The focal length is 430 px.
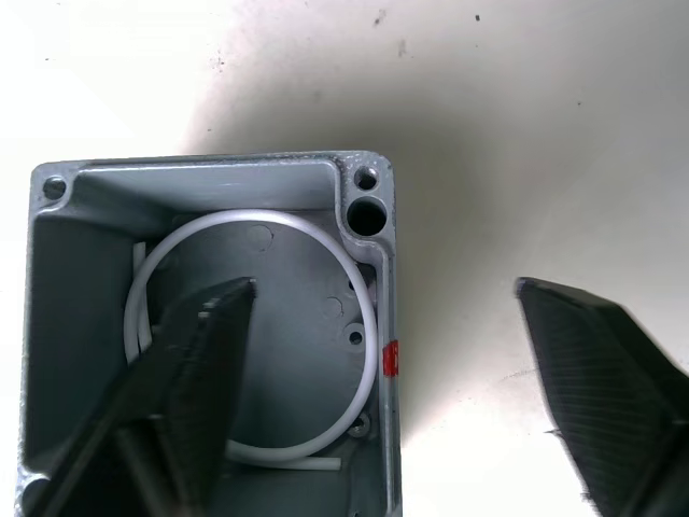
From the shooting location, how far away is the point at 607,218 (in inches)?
4.68

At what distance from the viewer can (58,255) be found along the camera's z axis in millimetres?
86

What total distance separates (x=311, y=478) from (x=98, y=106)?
12.8 cm

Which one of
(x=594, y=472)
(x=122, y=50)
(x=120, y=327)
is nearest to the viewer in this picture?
(x=594, y=472)

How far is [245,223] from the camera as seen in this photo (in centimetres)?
11.9

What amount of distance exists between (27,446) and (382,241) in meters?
0.08

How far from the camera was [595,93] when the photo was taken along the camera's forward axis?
12.1 centimetres

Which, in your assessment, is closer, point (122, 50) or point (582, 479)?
point (582, 479)

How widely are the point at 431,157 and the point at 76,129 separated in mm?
111

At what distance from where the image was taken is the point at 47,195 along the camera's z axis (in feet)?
0.27

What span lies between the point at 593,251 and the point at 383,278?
0.07 meters

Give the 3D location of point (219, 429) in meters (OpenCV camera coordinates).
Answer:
(-0.022, 0.031, 0.075)

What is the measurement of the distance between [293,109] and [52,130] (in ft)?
0.26

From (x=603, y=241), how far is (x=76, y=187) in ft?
0.43

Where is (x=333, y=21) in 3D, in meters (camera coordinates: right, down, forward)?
(-0.003, -0.071, 0.127)

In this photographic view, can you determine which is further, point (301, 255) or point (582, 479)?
point (301, 255)

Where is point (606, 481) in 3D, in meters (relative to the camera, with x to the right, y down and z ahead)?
(0.044, 0.037, 0.069)

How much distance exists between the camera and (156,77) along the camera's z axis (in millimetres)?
133

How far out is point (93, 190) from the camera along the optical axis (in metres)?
0.09

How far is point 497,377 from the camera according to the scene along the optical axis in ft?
0.38

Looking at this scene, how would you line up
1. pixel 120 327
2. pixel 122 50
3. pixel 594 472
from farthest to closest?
pixel 122 50, pixel 120 327, pixel 594 472

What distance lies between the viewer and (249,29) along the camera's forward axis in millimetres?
131

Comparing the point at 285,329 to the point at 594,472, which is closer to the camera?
the point at 594,472
